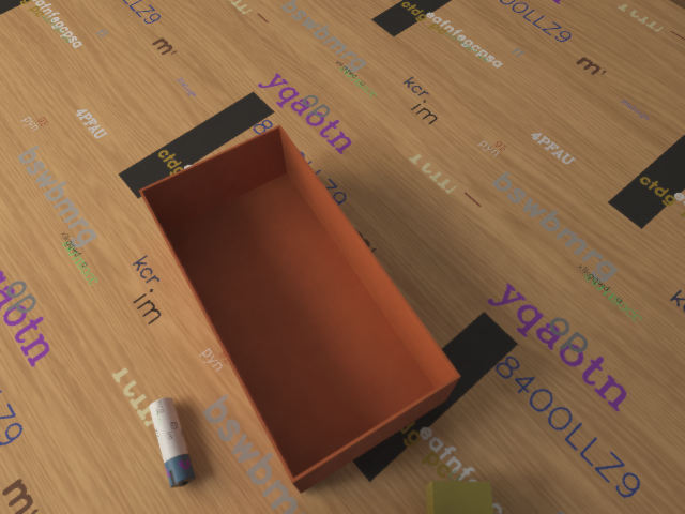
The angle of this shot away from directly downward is 28°.
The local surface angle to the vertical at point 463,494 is 90°.
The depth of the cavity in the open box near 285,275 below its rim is 0.05 m.
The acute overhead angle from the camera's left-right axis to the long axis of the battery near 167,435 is 67°.
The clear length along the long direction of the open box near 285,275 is 0.20 m.
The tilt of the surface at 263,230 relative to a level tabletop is 0°.
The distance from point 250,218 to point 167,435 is 0.16 m.
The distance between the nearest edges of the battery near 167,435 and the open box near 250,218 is 0.04 m.
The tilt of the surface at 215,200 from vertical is 1°.
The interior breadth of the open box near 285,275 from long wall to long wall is 0.10 m.
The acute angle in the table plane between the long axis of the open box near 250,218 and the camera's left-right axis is 59°.
